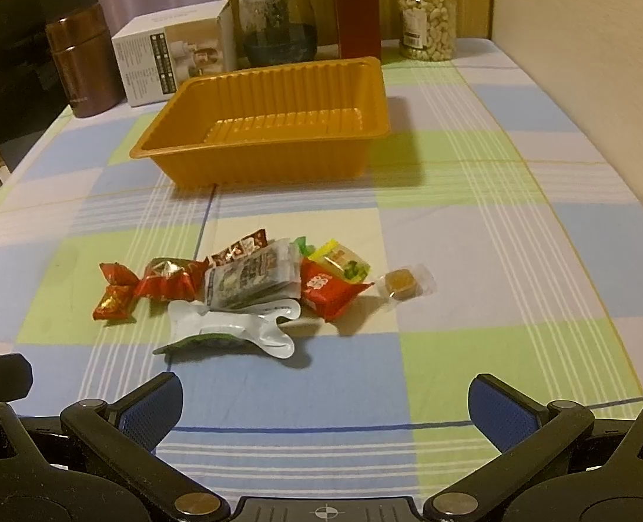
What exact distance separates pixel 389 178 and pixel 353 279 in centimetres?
15.0

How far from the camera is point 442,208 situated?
40.6 centimetres

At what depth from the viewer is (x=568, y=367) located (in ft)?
0.893

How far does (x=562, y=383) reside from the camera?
26.4 cm

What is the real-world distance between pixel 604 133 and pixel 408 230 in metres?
0.304

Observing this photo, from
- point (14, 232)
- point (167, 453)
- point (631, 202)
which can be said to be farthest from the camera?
point (14, 232)

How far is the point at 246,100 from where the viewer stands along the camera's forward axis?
1.852ft

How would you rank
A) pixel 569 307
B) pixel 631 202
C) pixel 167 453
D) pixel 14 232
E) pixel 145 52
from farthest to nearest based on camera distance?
pixel 145 52, pixel 14 232, pixel 631 202, pixel 569 307, pixel 167 453

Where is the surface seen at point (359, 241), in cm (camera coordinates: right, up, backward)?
(3.4, 1.7, -38.5)

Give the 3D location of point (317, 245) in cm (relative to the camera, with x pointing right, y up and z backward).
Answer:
(-0.4, 1.4, -38.8)

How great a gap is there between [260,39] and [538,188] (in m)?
0.481

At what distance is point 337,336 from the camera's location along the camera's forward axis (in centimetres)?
31.7

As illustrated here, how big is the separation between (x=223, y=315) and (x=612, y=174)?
44.1 cm

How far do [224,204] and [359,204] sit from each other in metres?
0.138

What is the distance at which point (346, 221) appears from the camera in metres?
0.407

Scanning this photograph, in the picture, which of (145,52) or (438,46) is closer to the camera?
(145,52)

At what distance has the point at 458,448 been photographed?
24.5cm

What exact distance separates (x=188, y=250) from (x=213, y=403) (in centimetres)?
16.8

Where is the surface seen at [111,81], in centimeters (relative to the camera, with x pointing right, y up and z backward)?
(-36.6, 31.6, -66.3)

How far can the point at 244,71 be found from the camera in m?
0.550

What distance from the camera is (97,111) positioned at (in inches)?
26.51

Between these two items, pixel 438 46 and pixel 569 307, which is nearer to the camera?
pixel 569 307

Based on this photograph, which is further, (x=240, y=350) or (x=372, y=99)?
(x=372, y=99)
